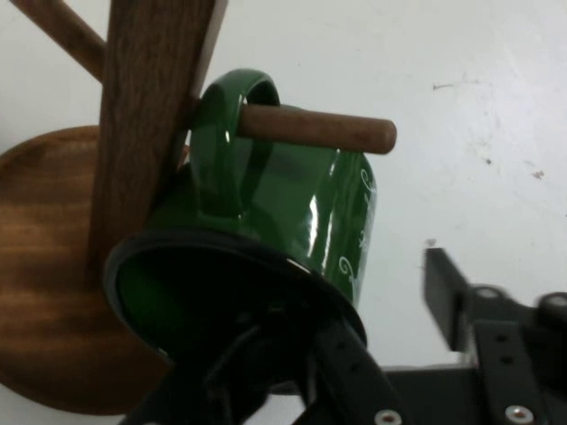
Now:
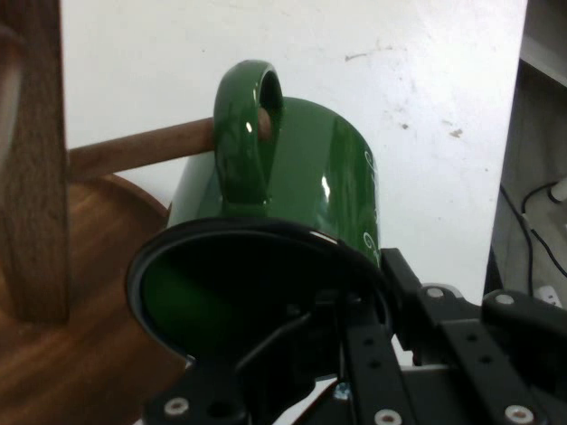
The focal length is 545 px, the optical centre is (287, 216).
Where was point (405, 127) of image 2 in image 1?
[488, 162]
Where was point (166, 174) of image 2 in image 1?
hidden
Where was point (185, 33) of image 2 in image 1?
[283, 44]
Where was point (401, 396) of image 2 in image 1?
on the gripper
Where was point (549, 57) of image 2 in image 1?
out of view
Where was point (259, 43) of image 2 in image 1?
[351, 63]
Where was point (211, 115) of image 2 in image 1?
hidden
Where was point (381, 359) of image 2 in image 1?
on the gripper
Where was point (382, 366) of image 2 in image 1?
on the gripper
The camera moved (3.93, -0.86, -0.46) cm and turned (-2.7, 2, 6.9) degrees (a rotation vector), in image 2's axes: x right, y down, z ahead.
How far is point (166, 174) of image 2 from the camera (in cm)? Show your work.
Same point in image 1: hidden, so can't triangulate
Estimated depth ≈ 33.3 cm
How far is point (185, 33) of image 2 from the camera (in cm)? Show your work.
Same point in image 1: (283, 44)
Lens distortion: small
Corrected for the turn = (283, 44) rotated by (2.7, -2, -6.9) degrees = (241, 18)
Disparity in x = 241 - 185 = 56 px
Pixels from centre = 241 - 287 = -46 px
Depth = (focal length * move right - pixels from centre * move ahead) / disparity = (545 * 3.93 - (-46) * (-0.46)) / 56 = (2141.85 - 21.16) / 56 = 2120.69 / 56 = 37.9 cm
